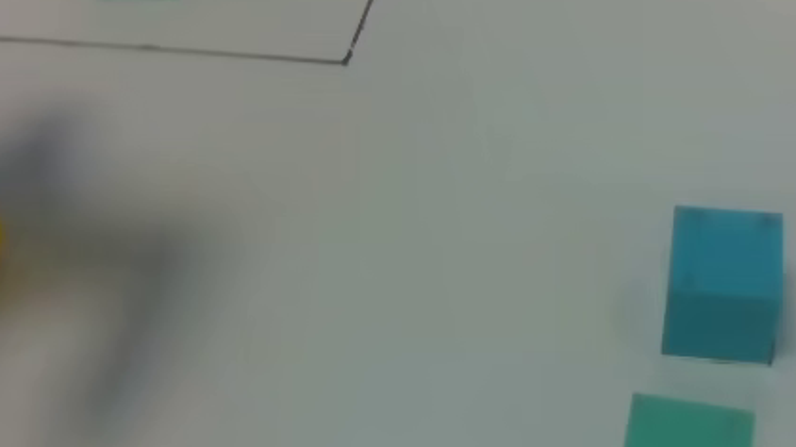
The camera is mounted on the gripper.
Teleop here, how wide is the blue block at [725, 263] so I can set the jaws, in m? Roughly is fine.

Approximately 0.04m.

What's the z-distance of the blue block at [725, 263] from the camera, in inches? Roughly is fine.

I'd say 16in.

